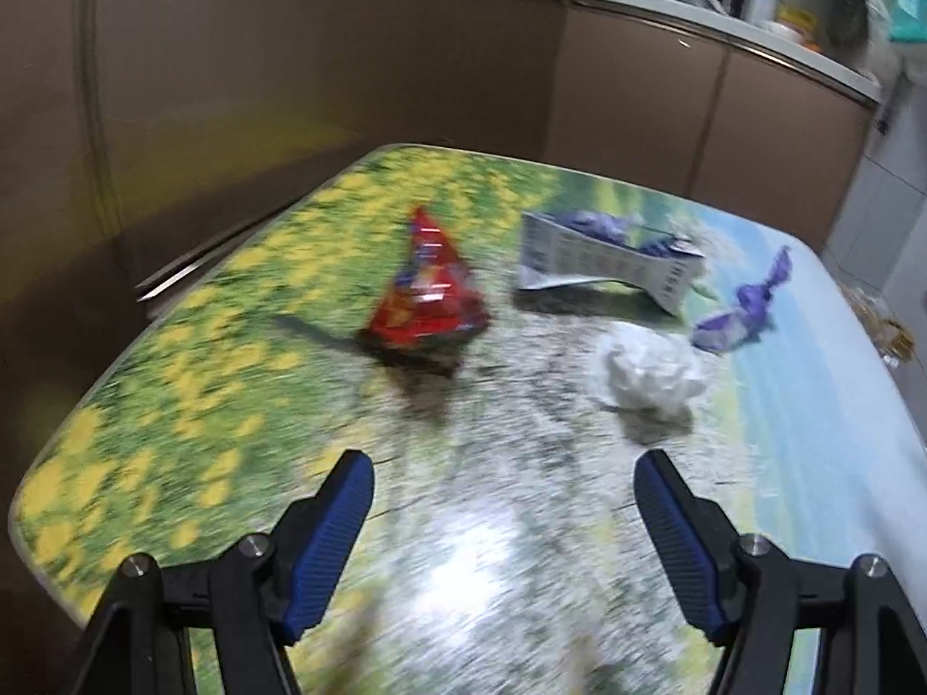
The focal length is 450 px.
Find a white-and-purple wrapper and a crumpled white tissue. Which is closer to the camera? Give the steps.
White-and-purple wrapper: pixel (602, 261), depth ≈ 28.4 cm
Crumpled white tissue: pixel (649, 373), depth ≈ 21.8 cm
Compare the depths: 21.8 < 28.4
Closer to the camera: crumpled white tissue
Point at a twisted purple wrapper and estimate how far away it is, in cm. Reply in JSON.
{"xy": [743, 312], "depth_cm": 29.1}
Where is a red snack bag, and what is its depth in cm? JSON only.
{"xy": [428, 290], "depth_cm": 20.2}
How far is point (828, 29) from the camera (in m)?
0.982
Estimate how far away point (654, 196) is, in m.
0.512
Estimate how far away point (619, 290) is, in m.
0.330
